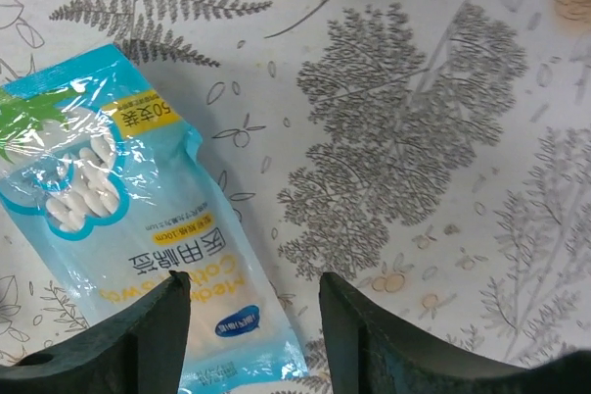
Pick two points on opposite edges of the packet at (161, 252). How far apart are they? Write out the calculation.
Real span: about 17.7 cm
Opposite edges: (28, 77), (260, 381)
Apparent span = sqrt((260 - 28)^2 + (381 - 77)^2) = 382 px
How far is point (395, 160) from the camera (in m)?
0.182
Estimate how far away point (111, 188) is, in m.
0.163
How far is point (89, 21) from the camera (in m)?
0.150
